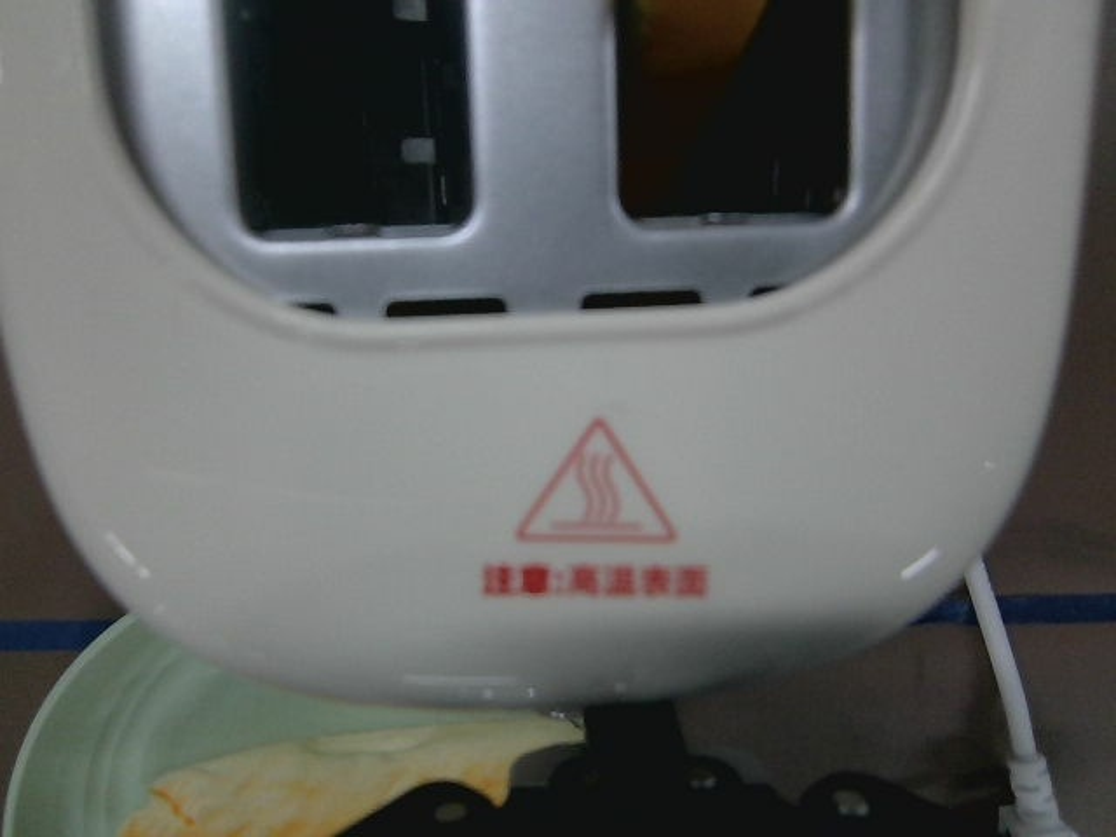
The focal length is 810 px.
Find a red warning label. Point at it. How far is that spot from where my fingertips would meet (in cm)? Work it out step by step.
Where the fingertips would meet: pixel (621, 710), depth ~ 16.0 cm
Red warning label: pixel (598, 501), depth ~ 9.0 cm
Ahead = object depth - fingertip depth = 9.0 - 16.0 = -7.0 cm
Right of the fingertips ~ -0.8 cm
Down from the fingertips ~ -4.9 cm
Straight-line distance = sqrt(ahead**2 + right**2 + down**2) = sqrt((-7.0)**2 + (-0.8)**2 + (-4.9)**2) = 8.6 cm
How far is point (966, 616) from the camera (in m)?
0.262
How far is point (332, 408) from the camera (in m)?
0.088
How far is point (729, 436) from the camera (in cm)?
8.9
